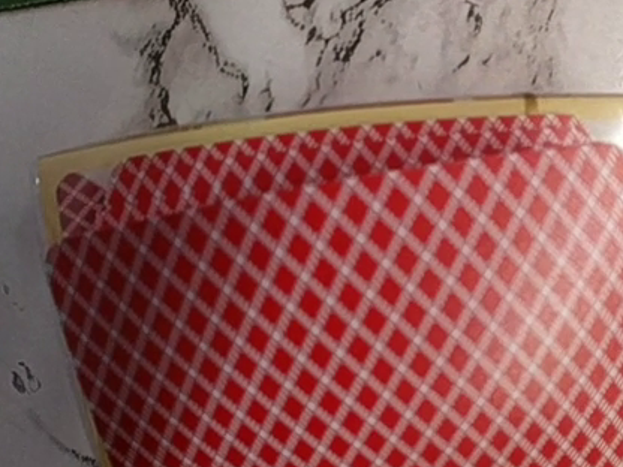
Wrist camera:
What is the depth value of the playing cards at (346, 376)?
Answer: About 49 mm.
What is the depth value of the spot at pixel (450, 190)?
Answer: About 46 mm.
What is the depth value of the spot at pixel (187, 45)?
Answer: About 81 mm.
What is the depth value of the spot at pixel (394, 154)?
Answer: About 59 mm.
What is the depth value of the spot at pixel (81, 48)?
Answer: About 83 mm.
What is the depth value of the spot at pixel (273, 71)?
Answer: About 81 mm.
